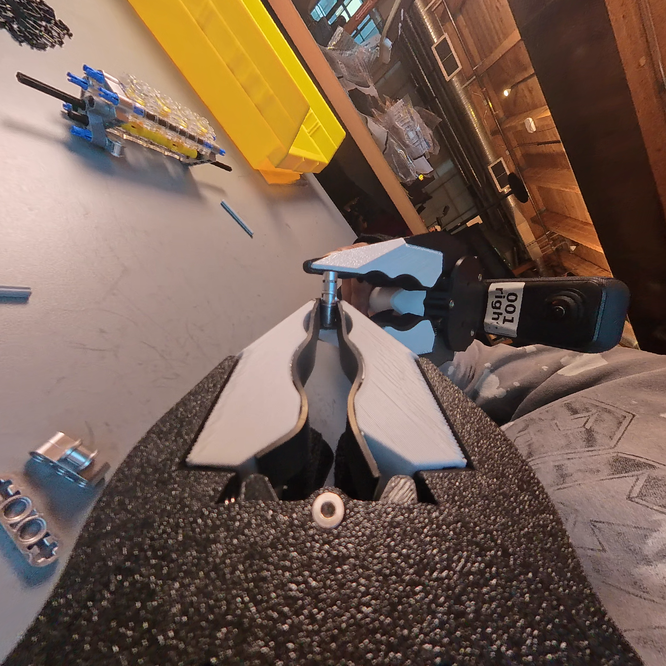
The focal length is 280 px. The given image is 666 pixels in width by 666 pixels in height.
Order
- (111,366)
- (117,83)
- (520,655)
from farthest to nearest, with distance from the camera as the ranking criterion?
(117,83)
(111,366)
(520,655)

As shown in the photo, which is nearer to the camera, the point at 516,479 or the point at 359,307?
the point at 516,479

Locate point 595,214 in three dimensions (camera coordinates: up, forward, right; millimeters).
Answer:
(1507, 3544, 3333)

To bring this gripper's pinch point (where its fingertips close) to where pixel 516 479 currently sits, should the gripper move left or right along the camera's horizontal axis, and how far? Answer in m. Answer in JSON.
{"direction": "right", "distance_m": 0.040}

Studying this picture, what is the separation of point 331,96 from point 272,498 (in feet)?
2.267

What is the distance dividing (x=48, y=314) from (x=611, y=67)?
444.4 cm

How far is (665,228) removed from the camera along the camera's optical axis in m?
3.064

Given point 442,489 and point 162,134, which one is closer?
point 442,489

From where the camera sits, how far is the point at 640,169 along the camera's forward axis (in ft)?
9.562

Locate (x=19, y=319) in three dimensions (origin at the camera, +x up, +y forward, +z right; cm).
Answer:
(0.5, 11.1, -12.5)

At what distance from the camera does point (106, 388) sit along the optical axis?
0.123m

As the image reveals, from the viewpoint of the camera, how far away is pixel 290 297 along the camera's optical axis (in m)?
0.287

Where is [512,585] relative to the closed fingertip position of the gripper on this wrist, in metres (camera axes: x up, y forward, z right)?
(-0.053, -0.109, 0.028)

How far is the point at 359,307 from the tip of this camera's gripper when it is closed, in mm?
94

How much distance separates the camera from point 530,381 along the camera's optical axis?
1.123 feet

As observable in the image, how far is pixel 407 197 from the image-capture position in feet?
1.999

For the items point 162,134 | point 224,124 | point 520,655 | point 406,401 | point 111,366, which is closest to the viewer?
point 520,655

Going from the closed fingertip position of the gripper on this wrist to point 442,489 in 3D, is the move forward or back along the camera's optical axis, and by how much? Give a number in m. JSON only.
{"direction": "back", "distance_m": 0.093}

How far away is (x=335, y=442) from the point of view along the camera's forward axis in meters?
0.233

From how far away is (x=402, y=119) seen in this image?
1.976 ft

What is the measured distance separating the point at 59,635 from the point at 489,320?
0.826 feet

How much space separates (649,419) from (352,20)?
6177mm

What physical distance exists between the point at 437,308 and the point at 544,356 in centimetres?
24.9

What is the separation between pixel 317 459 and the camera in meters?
0.201

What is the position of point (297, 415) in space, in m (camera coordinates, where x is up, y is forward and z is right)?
(-0.022, 0.075, -0.010)

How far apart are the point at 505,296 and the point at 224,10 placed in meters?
0.395

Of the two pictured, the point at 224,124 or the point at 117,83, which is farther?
the point at 224,124
